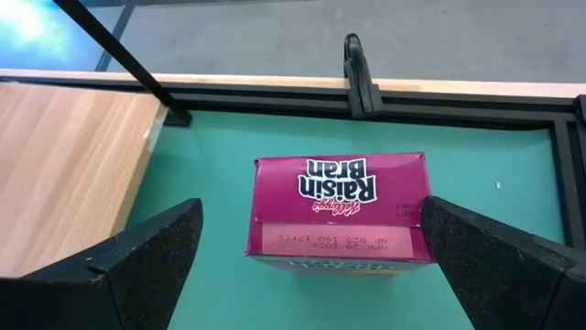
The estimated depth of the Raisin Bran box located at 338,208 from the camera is 10cm.
